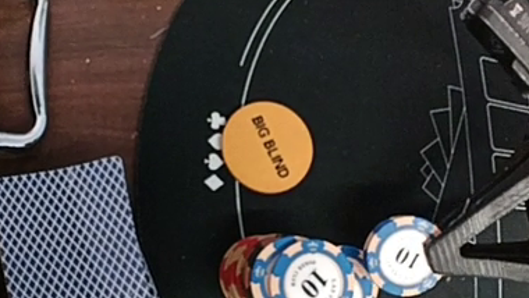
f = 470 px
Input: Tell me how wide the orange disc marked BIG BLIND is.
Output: 4.7 centimeters
